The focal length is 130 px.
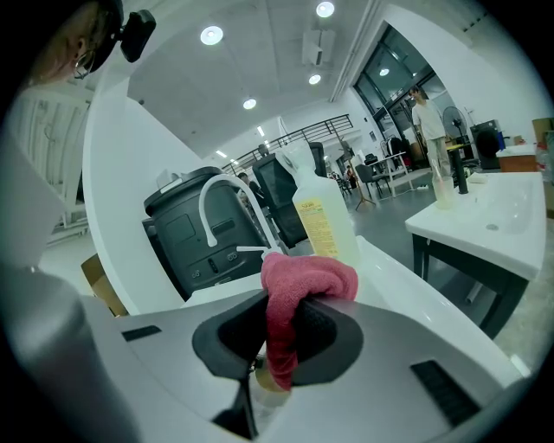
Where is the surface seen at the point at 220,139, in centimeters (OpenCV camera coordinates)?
(-267.1, -374.2, 496.4)

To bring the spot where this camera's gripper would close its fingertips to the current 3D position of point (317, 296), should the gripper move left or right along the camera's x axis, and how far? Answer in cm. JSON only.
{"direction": "right", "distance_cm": 3.3}

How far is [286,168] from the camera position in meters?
0.744

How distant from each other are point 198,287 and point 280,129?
6466 millimetres

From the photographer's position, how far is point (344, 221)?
25.5 centimetres

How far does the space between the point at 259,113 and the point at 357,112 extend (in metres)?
4.373

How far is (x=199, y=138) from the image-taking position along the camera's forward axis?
14.373ft

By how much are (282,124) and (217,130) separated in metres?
2.825

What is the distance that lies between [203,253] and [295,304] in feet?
2.327

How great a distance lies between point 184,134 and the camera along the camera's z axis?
12.592ft

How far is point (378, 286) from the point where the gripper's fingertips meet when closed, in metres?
0.230

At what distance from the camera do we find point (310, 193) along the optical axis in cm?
25.6

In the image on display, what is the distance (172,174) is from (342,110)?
24.534 feet

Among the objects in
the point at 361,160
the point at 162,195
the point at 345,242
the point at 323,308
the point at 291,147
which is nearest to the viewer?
the point at 323,308

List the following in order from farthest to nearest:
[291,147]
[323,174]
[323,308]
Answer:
[323,174]
[291,147]
[323,308]

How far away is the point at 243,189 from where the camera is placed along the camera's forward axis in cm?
31.0

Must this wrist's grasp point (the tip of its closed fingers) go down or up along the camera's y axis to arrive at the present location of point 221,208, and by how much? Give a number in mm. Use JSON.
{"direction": "up", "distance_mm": 135}

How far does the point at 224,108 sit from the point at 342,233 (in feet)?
19.755

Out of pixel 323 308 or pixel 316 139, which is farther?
pixel 316 139

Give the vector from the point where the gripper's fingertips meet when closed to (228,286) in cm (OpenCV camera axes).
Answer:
(-18.3, 18.4, 33.4)

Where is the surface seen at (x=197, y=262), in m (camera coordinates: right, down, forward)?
(-0.453, 0.217, 0.636)

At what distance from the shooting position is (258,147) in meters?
5.315

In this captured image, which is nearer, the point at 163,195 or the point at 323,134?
the point at 163,195

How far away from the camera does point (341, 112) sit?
16.117 feet

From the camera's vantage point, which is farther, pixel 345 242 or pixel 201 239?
pixel 201 239

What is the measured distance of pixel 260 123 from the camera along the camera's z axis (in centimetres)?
501.1

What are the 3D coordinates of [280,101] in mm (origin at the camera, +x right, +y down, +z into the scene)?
(-1, -5104, 4305)
